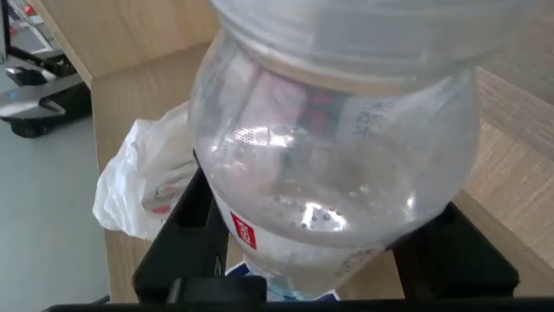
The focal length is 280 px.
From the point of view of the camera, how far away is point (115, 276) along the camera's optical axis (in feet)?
1.132

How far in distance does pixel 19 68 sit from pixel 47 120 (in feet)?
1.084

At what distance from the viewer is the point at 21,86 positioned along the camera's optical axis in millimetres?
1605

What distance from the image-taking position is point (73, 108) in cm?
154.1

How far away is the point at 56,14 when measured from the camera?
0.551 metres

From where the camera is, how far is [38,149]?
4.822ft

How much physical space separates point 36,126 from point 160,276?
1.918 metres

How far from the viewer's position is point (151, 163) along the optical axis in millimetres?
428

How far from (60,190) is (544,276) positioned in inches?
64.26

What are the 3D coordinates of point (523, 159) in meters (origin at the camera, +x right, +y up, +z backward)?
(0.254, -0.005, -0.284)

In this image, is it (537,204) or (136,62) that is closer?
(537,204)

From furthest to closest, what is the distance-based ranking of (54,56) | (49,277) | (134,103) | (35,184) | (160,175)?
1. (54,56)
2. (35,184)
3. (49,277)
4. (134,103)
5. (160,175)

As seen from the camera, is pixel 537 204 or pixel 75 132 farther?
pixel 75 132

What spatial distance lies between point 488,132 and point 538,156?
0.050 m

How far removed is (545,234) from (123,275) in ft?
1.573

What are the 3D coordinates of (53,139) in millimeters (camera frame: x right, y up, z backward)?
(-1206, 84, -1513)

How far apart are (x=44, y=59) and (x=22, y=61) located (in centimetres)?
9.7

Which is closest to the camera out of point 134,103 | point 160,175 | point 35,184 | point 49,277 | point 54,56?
point 160,175

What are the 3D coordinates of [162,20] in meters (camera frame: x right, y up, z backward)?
(-0.255, 0.303, -0.631)

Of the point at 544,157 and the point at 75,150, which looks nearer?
the point at 544,157

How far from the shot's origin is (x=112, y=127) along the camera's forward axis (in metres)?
0.521

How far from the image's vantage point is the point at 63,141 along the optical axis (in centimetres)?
150.1

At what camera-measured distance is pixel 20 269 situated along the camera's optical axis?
101.2 centimetres
